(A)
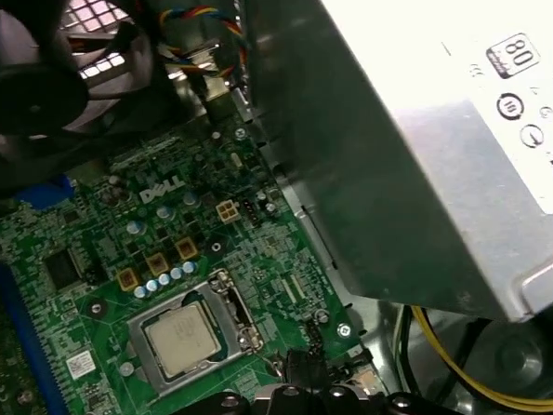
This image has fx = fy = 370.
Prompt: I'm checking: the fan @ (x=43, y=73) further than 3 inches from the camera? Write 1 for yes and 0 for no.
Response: 1

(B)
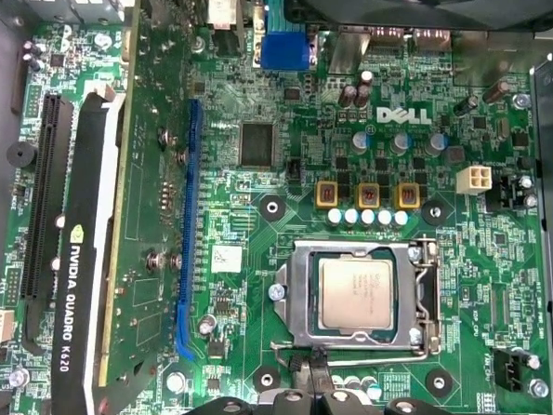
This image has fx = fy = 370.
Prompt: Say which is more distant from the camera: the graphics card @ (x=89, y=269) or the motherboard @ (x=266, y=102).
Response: From the camera's viewpoint, the farther of the graphics card @ (x=89, y=269) and the motherboard @ (x=266, y=102) is the motherboard.

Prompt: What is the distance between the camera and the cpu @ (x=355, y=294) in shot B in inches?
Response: Relative to the camera, the cpu @ (x=355, y=294) in shot B sits at a depth of 6.2 inches.

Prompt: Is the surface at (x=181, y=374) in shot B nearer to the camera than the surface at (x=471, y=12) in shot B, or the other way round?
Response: In the comparison between the surface at (x=471, y=12) in shot B and the surface at (x=181, y=374) in shot B, the closer to the camera is the surface at (x=471, y=12) in shot B.

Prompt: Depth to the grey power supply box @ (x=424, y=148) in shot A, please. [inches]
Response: The z-distance from the camera to the grey power supply box @ (x=424, y=148) in shot A is 3.2 inches.

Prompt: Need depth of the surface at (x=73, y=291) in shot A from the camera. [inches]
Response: The surface at (x=73, y=291) in shot A is at a depth of 8.3 inches.

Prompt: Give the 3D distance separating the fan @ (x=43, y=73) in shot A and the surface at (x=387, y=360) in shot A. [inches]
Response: The fan @ (x=43, y=73) in shot A and the surface at (x=387, y=360) in shot A are 8.5 inches apart.

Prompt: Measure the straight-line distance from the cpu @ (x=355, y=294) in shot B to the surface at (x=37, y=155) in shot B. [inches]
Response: The estimated distance from the surface at (x=37, y=155) in shot B to the cpu @ (x=355, y=294) in shot B is 5.9 inches.

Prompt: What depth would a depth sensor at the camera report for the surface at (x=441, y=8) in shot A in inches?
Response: By my estimate, the surface at (x=441, y=8) in shot A is 3.5 inches from the camera.

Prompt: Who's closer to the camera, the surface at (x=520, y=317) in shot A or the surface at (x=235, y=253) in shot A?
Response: Of the surface at (x=520, y=317) in shot A and the surface at (x=235, y=253) in shot A, nearest the camera position is the surface at (x=520, y=317) in shot A.

